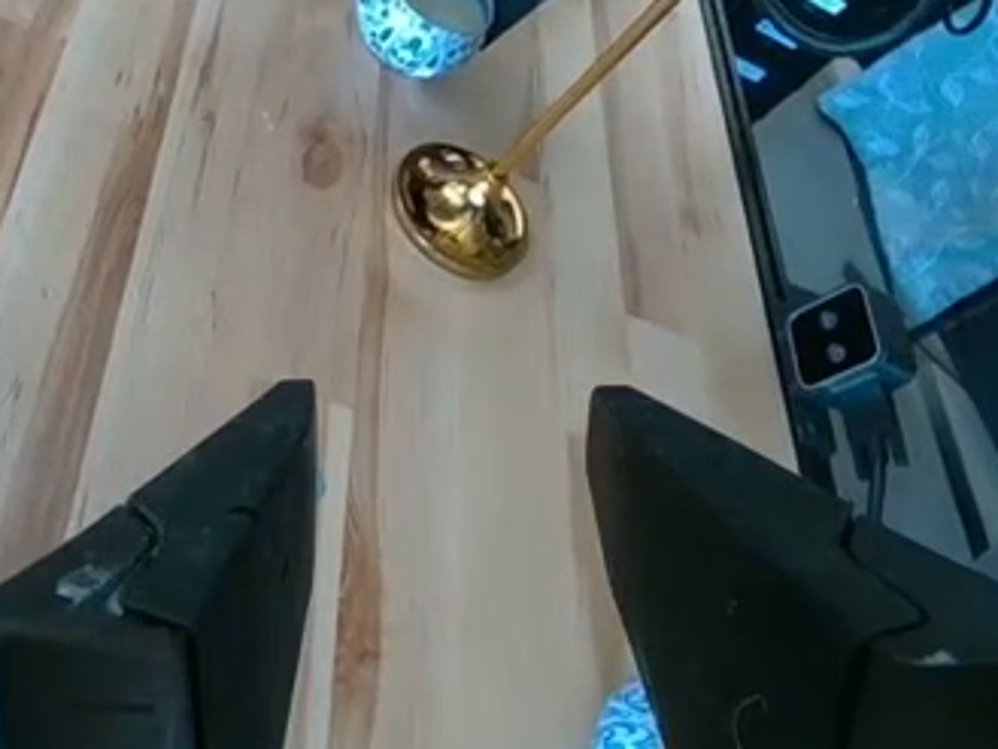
How far left or right should I steer the arm to line up with the shiny gold-brass candlestick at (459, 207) in millimetres? Roughly is fine. Answer in a sentence. -> Centering the tool tip on the shiny gold-brass candlestick calls for a sideways translation of 28 mm right.
How far does the blue-patterned cup at (426, 7) sit from the gripper fingertips in millimetres? Roughly is fine. Answer in a sentence. -> Measured at the fingertips, my distance to the blue-patterned cup at (426, 7) is 363 mm.
The shiny gold-brass candlestick is how far from the camera in millimetres? Roughly is fine. Answer in a sentence. -> Along the camera's viewing axis, the shiny gold-brass candlestick is 422 mm out.
